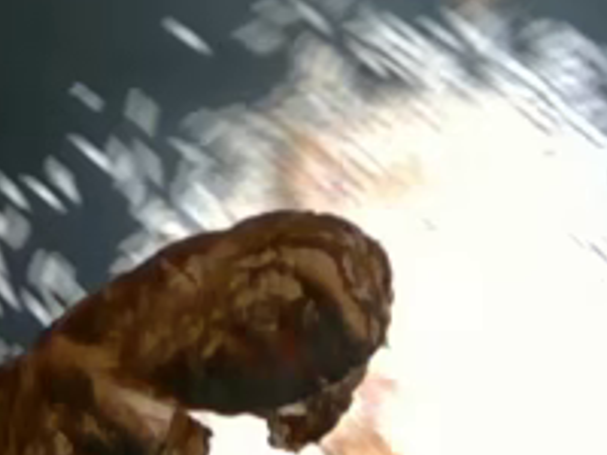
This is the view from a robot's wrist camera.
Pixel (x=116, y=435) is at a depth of 3.4 inches.
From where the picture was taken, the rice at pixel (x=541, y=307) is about 7.9 inches away.
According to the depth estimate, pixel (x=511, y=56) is 7.6 inches from the camera.
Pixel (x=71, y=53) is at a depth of 6.9 inches.
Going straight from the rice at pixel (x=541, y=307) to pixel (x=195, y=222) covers 2.6 inches.
